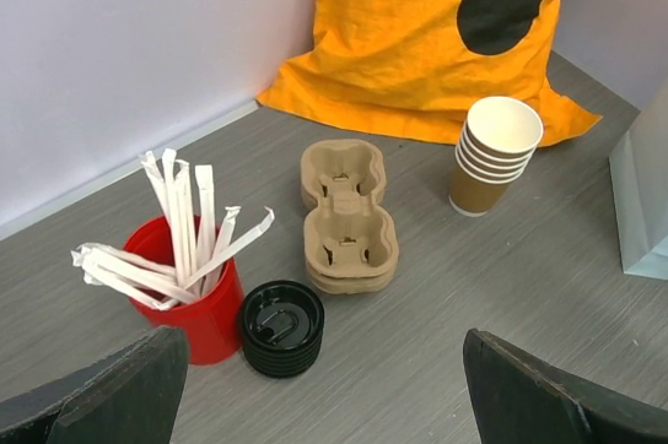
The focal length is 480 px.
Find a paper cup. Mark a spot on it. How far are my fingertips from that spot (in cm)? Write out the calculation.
Where the fingertips would meet: at (324, 337), depth ≈ 14.9 cm
Paper cup: at (507, 129), depth ≈ 55.5 cm
Ahead = object depth - fingertip depth = 55.5 - 14.9 = 40.6 cm
Right of the fingertips ≈ 20.3 cm
Down from the fingertips ≈ -19.1 cm
Total distance = √(ahead² + right² + down²) = √(40.6² + 20.3² + (-19.1)²) = 49.2 cm
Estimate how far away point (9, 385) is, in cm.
53.7
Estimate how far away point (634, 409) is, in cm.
8.4
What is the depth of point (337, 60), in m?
0.68
